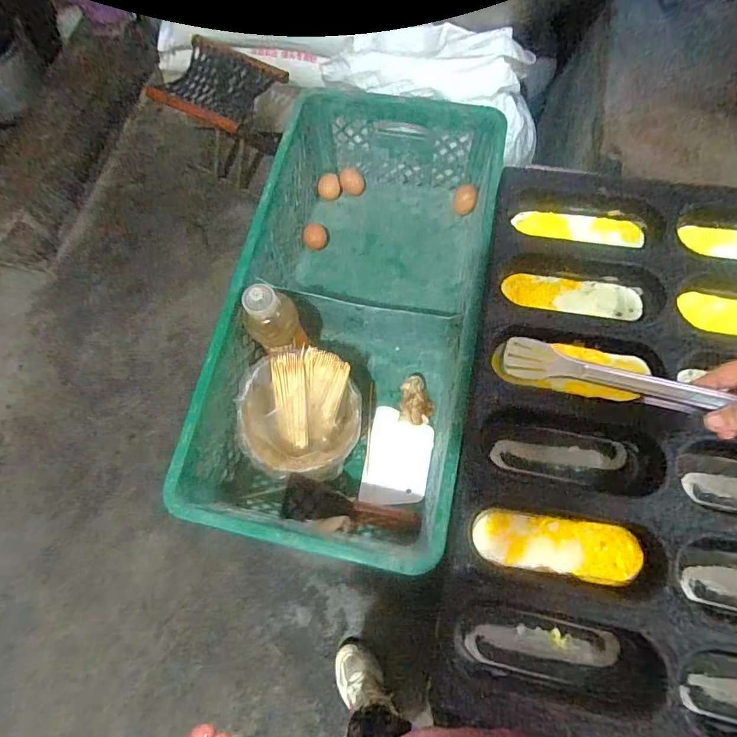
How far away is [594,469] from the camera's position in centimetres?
49.3

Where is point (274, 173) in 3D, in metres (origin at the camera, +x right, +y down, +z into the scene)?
(-0.136, -0.283, 0.653)

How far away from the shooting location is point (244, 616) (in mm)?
1136

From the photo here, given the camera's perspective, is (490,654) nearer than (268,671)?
Yes

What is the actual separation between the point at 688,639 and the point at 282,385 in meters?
0.52

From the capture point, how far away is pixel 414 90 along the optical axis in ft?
2.25

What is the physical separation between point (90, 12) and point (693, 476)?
2.18m

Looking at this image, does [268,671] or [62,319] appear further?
[62,319]

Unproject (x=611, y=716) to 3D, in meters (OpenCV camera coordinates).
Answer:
(0.214, 0.307, 0.398)

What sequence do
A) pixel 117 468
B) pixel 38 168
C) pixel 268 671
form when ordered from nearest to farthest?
1. pixel 268 671
2. pixel 117 468
3. pixel 38 168

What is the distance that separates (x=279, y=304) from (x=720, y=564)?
54.3 cm

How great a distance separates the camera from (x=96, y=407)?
1351 millimetres

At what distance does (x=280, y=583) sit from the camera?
1135 mm

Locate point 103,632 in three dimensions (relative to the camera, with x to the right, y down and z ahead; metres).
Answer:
(-0.668, 0.665, 1.138)

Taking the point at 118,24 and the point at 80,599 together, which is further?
the point at 118,24

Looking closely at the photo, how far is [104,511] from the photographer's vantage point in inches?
48.61

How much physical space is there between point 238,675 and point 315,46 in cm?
172.1

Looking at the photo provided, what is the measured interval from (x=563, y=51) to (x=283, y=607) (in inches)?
57.36

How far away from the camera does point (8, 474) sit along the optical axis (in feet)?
4.23

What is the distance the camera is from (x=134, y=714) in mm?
1101

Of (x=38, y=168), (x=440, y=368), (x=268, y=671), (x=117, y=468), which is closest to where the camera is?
(x=440, y=368)

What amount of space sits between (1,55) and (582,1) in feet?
6.18

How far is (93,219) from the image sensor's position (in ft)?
5.14
